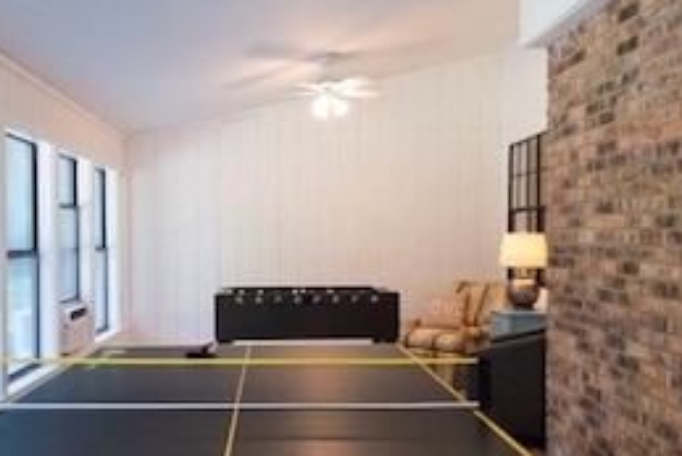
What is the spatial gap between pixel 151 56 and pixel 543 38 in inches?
98.9

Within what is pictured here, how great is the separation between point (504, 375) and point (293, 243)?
394cm

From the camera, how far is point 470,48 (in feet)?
23.3

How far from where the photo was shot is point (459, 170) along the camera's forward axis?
26.1 feet

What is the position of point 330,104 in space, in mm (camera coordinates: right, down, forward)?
(-118, -1028, 6055)

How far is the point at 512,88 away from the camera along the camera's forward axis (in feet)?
24.8

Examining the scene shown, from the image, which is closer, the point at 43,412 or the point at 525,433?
the point at 43,412

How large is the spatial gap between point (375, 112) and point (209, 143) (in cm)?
191

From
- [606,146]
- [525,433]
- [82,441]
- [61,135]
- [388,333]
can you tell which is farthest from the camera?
[388,333]

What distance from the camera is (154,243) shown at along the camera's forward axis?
8087 mm

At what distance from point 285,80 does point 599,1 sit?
3.72m

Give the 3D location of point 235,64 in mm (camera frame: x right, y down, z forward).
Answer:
(-847, -1263, 5569)

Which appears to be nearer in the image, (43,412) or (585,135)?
(43,412)

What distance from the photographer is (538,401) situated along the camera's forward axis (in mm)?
4466

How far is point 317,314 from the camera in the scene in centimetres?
702

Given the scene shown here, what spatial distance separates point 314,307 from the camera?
7.02 metres

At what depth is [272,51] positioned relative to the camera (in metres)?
5.35

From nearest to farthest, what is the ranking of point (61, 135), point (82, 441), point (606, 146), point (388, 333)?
point (82, 441) < point (606, 146) < point (61, 135) < point (388, 333)

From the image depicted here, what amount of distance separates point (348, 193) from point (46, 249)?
3.72 metres

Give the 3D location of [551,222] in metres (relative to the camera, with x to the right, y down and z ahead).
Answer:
(1.08, -0.02, 3.82)

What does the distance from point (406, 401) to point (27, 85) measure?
3.42 meters

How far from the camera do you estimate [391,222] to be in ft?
26.3

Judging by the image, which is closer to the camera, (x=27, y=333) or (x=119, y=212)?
(x=27, y=333)
